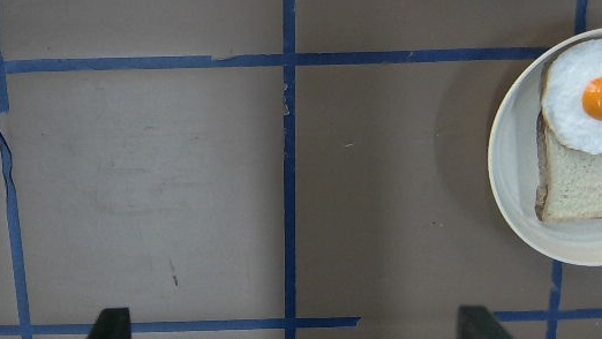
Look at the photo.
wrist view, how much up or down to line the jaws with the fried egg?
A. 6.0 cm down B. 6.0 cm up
B
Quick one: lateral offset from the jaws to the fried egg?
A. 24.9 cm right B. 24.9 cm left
A
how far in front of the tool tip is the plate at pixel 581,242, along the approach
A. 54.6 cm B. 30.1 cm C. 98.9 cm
B
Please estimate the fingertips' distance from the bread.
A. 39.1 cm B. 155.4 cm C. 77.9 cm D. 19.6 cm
A
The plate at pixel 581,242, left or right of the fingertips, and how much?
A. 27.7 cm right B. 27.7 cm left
A
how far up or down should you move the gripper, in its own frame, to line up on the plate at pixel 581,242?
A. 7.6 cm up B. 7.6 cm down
B
